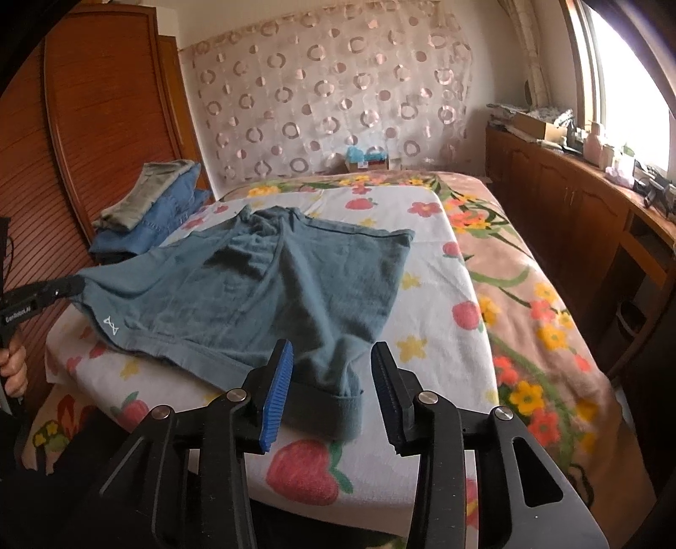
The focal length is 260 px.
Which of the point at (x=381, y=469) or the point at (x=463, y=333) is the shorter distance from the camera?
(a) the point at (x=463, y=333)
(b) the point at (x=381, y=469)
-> b
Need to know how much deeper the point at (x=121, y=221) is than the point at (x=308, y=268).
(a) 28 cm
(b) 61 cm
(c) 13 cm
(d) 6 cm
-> d
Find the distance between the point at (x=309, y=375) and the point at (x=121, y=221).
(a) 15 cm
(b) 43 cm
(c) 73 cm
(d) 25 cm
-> b
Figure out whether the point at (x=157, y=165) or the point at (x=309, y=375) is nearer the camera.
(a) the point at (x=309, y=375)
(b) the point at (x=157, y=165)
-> a
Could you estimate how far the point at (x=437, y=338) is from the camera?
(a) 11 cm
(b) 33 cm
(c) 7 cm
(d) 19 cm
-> d
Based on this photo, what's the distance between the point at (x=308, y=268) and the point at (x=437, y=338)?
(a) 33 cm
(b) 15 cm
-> b
